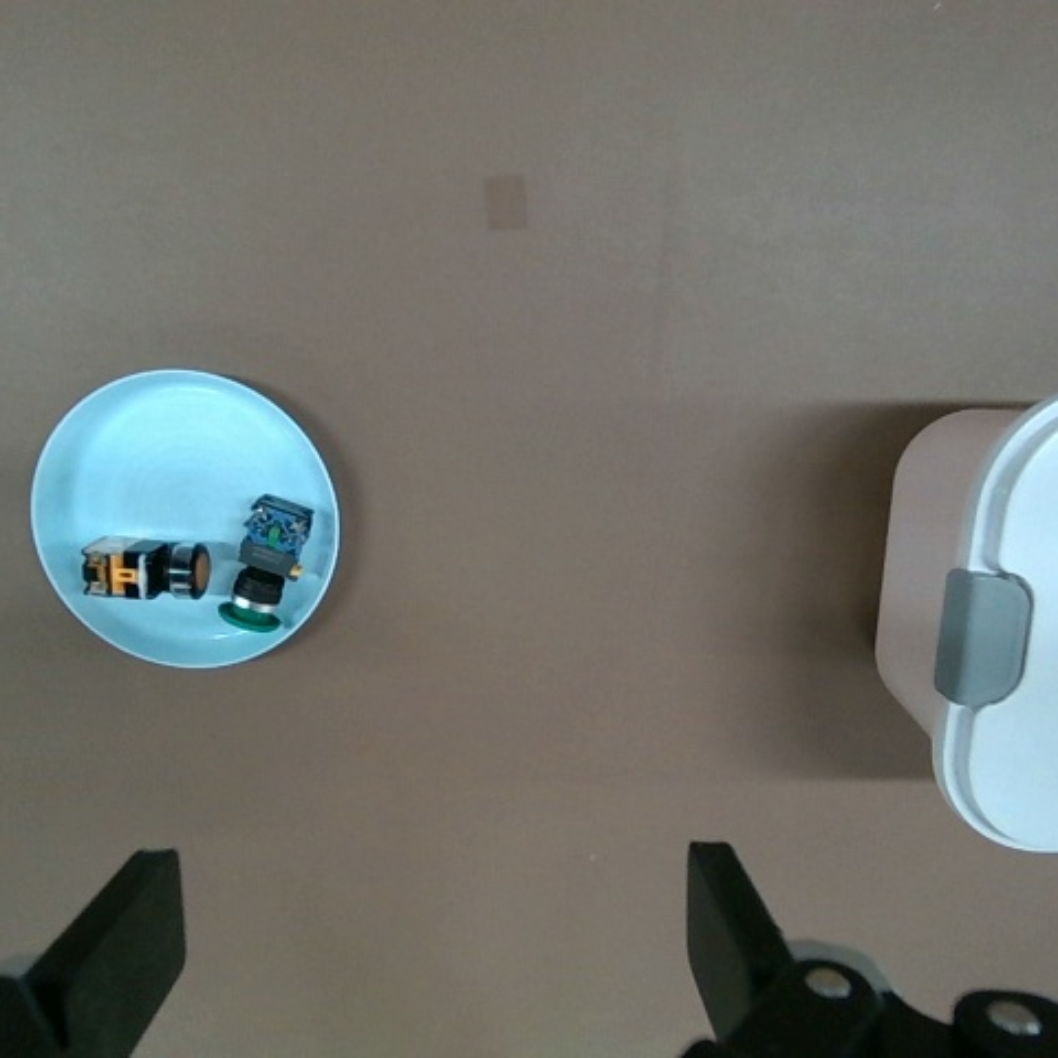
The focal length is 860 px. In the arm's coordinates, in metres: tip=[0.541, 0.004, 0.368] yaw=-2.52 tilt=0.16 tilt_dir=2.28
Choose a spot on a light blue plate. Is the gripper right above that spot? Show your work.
Light blue plate: pixel (166, 457)
Spot straight below the gripper: (467, 488)
Gap right in the picture ≈ -0.183 m
Gap up in the picture ≈ 0.024 m
Picture right, in the arm's axes = (cos(yaw), sin(yaw)) = (cos(-2.52), sin(-2.52)) = (-0.813, -0.582)
Picture up, in the arm's axes = (-sin(yaw), cos(yaw)) = (0.582, -0.813)
Move = gap right · picture right + gap up · picture up = -0.183 · (-0.813, -0.582) + 0.024 · (0.582, -0.813) = (0.163, 0.087) m
Target = tip + move = (0.541, 0.004) + (0.163, 0.087) = (0.704, 0.091) m
Length of the move = √(0.163² + 0.087²) = 0.185 m
Lined up (within 0.02 m)? 0.185 ≥ 0.02, so no
